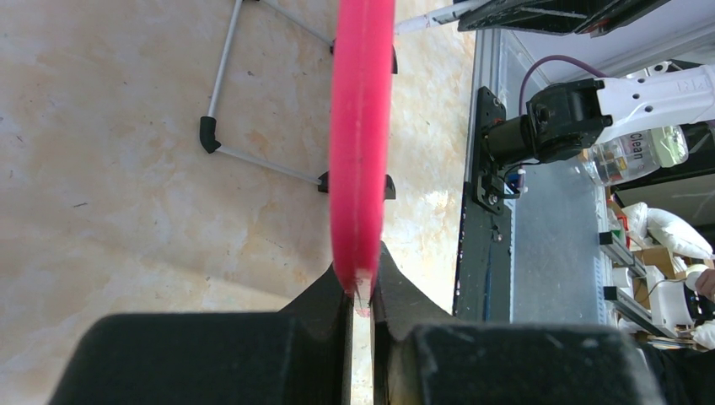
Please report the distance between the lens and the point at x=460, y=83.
53.8 cm
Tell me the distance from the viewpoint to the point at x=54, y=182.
20.0 cm
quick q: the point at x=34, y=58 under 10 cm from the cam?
no
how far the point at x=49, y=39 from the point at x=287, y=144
16.2 cm
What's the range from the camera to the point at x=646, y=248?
242.3 cm
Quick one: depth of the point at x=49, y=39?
21.1 cm
